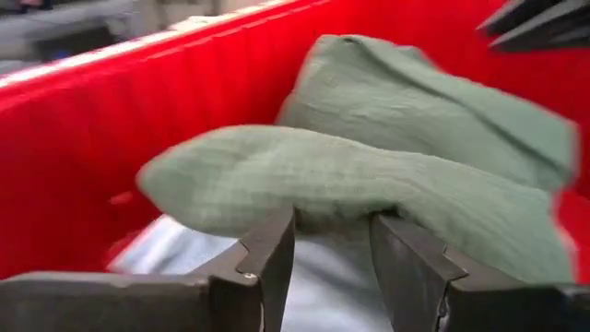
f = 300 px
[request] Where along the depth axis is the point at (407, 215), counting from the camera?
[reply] 99 mm
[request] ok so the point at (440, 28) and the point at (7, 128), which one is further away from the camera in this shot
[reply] the point at (440, 28)
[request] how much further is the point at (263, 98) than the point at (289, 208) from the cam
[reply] 242 mm
